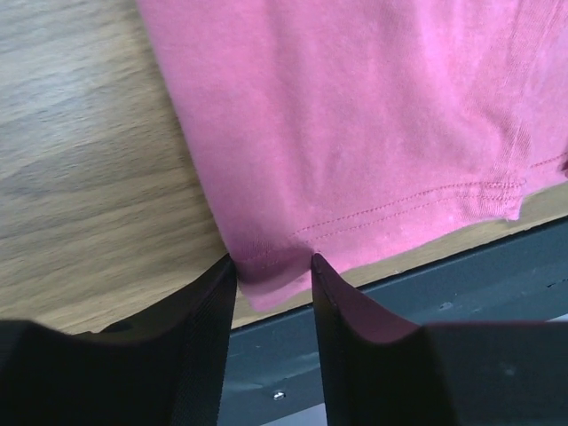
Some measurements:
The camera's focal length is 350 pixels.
What's the straight distance from pixel (x=98, y=275) over to pixel (x=228, y=290) in cm?
The estimated distance from pixel (x=228, y=290) to pixel (x=98, y=275) is 5.6 centimeters.
Identify whichever of pixel (x=485, y=51) and pixel (x=97, y=327) lies farther from the camera.
From the camera's viewpoint, the farther of pixel (x=485, y=51) and pixel (x=97, y=327) is pixel (x=97, y=327).
Where along the depth axis is pixel (x=286, y=336), counting from the camera in cm?
In this image, the depth of pixel (x=286, y=336) is roughly 20.1 centimeters.
Give me the depth of pixel (x=100, y=183). Answer in cm.
The distance between the lens and pixel (x=100, y=183) is 11.3 centimeters.
For this image, determine the depth of pixel (x=228, y=290). Answer in cm.
The z-distance from the camera to pixel (x=228, y=290) is 12.2 centimeters.
In this picture, how far from the camera is pixel (x=98, y=275) in cm?
Measured from the camera, pixel (x=98, y=275) is 13.7 centimeters away.
How far back from the lens is pixel (x=489, y=218) in cm?
Measured from the camera, pixel (x=489, y=218) is 16.2 centimeters away.
